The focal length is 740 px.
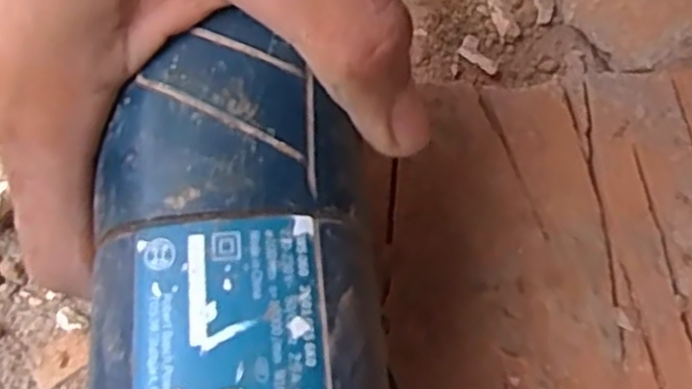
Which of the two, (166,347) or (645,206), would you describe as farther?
(645,206)

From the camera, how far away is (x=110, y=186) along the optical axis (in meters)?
0.15

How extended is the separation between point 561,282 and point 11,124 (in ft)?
0.58

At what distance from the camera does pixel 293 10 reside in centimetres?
15.2

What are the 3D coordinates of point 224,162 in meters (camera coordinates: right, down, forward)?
(-0.025, -0.007, 0.150)

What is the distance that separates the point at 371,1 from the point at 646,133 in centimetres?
16.4

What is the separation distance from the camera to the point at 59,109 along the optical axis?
0.484 ft

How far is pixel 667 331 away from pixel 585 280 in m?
0.03

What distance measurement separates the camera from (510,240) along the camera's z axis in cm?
25.4

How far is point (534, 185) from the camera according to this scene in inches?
10.40

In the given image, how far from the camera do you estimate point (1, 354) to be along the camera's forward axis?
0.986ft

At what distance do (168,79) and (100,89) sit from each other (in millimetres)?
14

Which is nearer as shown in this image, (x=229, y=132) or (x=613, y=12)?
(x=229, y=132)

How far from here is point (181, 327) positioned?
14.0 centimetres

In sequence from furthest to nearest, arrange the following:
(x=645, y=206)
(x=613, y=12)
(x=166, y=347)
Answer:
(x=613, y=12) > (x=645, y=206) > (x=166, y=347)

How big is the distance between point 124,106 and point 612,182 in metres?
0.18

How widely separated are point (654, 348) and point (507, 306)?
4.8 cm

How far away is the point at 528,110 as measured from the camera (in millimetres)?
277

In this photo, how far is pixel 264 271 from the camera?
5.69 inches

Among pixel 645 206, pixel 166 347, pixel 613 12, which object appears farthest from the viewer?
pixel 613 12

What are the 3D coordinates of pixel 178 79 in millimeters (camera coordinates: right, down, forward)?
(-36, -25, 155)

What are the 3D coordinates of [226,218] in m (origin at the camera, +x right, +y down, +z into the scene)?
(-0.024, 0.004, 0.147)
